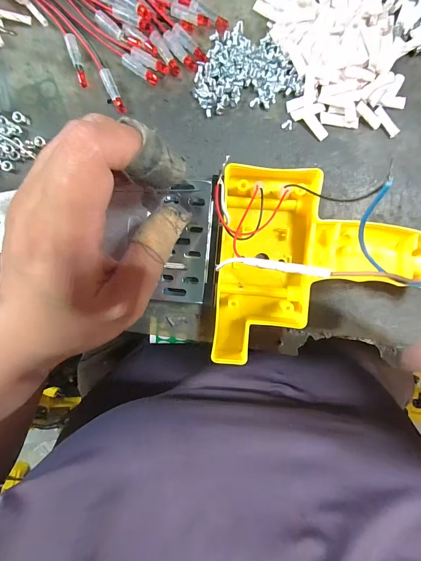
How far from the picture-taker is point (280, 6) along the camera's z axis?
182 millimetres

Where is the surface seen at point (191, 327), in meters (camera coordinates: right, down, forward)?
(-0.014, 0.034, 0.208)

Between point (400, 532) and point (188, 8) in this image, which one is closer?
point (400, 532)

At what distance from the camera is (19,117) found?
0.188 m

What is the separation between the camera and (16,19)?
18.1 centimetres

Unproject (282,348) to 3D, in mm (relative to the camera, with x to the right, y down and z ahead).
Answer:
(52, 49, 208)

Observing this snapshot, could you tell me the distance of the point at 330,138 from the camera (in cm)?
19.6

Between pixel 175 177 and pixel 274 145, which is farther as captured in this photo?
pixel 274 145

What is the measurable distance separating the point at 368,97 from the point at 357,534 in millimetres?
242

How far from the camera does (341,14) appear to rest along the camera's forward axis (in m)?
0.178

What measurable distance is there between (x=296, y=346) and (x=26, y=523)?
0.179 meters

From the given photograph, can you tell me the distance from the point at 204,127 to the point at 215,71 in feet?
0.112

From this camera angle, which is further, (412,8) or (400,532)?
(412,8)

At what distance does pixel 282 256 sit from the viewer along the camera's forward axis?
19.8cm

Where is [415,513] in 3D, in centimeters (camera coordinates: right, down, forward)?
(9.2, 10.5, 12.9)

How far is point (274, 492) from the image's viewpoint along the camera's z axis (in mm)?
136

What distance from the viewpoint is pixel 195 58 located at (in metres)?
0.186

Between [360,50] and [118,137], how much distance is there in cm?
17.8

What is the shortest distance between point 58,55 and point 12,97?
0.137ft

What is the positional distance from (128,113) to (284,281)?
15.5 cm

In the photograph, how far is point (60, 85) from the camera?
191mm
